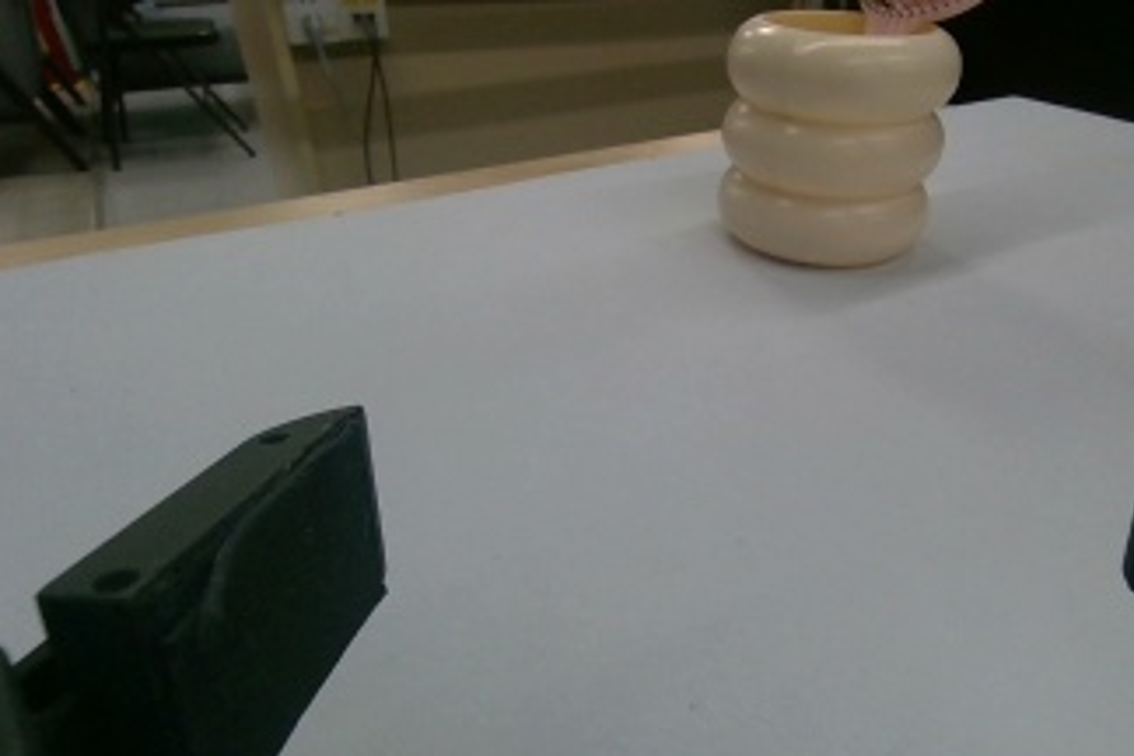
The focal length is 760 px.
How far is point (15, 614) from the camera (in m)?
0.177
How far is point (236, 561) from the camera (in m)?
0.065
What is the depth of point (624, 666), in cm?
17.2
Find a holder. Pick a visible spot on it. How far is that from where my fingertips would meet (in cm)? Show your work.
Where the fingertips would meet: pixel (739, 433), depth ≈ 11.2 cm
Holder: pixel (838, 138), depth ≈ 32.2 cm
Ahead = object depth − fingertip depth = 32.2 − 11.2 = 21.0 cm
Right of the fingertips ≈ 6.1 cm
Down from the fingertips ≈ -12.2 cm
Straight-line distance = √(ahead² + right² + down²) = √(21.0² + 6.1² + (-12.2)²) = 25.0 cm
